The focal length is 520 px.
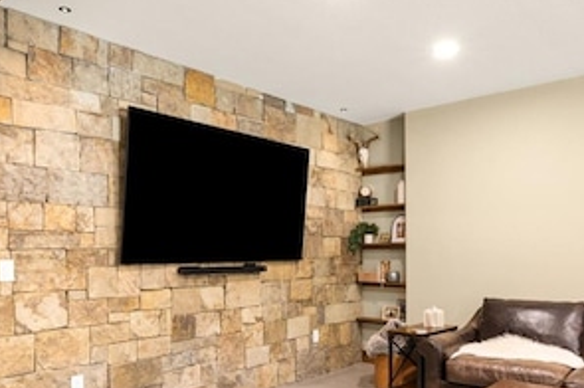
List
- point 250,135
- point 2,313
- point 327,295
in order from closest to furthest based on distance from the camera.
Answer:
point 2,313
point 250,135
point 327,295

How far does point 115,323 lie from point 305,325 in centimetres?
192

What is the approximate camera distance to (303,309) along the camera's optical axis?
188 inches

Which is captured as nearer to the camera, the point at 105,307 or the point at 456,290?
the point at 105,307

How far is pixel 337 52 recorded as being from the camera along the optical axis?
368 cm

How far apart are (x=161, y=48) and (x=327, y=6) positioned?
1.25m

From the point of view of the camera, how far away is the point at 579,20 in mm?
3138

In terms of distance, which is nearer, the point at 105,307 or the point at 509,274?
the point at 105,307

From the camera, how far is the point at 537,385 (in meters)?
3.01

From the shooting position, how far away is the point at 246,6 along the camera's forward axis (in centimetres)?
305

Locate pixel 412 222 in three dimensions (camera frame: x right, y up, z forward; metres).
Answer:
(1.17, -0.30, 4.92)

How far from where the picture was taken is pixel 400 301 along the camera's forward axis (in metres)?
5.23

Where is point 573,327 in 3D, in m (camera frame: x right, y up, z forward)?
(2.12, -1.01, 3.71)

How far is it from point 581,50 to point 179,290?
3.27 metres

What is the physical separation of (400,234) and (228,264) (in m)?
1.91

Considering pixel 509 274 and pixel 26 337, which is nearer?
pixel 26 337

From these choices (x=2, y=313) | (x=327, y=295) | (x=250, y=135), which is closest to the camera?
(x=2, y=313)

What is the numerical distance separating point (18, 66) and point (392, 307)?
3804mm

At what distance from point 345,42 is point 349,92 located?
3.43ft

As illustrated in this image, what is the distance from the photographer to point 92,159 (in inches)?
133

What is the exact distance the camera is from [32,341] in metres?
2.97

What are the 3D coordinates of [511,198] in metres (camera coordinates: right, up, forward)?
(1.88, -0.06, 4.34)

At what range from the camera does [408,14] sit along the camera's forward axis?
3.12 m
